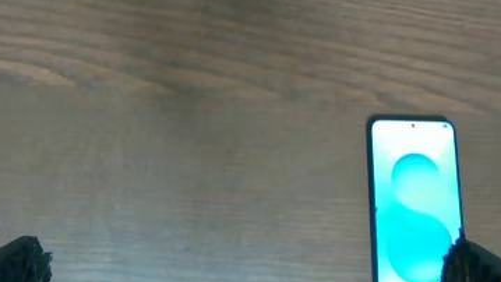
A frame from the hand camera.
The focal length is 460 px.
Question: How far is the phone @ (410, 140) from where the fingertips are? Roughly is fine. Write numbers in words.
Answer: three hundred two millimetres

